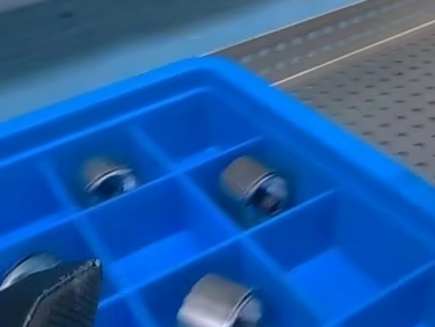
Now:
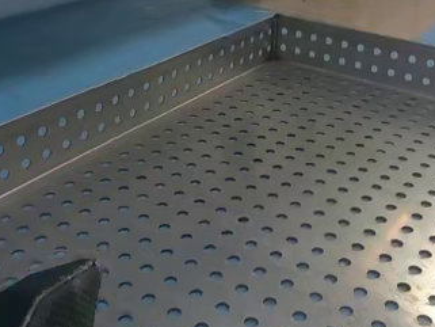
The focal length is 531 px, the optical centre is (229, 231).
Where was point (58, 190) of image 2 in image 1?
[347, 70]
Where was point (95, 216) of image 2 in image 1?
[375, 89]
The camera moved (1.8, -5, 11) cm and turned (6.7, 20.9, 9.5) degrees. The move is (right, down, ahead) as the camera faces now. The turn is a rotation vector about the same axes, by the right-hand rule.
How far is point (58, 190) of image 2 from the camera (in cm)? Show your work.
In image 1: (347, 70)
Lens distortion: small
Without the rotation = (347, 70) rotated by (-6.7, -20.9, -9.5) degrees = (129, 136)
Shift in x = 129 - 58 = 71 px
Pixels from centre = 129 - 229 = -100 px
Depth = (focal length * move right - pixels from centre * move ahead) / shift = (531 * 1.8 - (-100) * 11) / 71 = (955.8 - (-1100)) / 71 = 2055.8 / 71 = 29.0 cm
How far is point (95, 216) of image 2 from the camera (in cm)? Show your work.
In image 1: (375, 89)
Lens distortion: small
Without the rotation = (375, 89) rotated by (-6.7, -20.9, -9.5) degrees = (158, 152)
Shift in y = 152 - 216 = -64 px
Pixels from centre = 152 - 231 = -79 px
Depth = (focal length * move down - pixels from centre * move ahead) / shift = (531 * (-5) - (-79) * 11) / (-64) = (-2655 - (-869)) / (-64) = -1786 / (-64) = 27.9 cm
